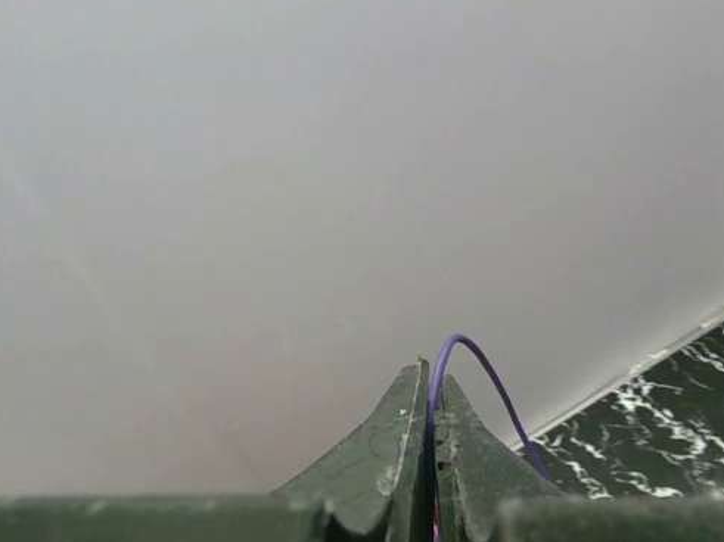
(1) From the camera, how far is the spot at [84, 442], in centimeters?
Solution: 68.6 cm.
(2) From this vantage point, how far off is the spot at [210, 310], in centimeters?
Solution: 67.6 cm.
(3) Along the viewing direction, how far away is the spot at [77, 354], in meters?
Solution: 0.650 m.
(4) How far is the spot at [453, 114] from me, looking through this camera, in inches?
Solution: 26.6 in.
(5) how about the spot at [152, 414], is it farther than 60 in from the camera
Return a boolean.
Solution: False
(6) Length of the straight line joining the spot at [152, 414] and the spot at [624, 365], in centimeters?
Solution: 63.3 cm.
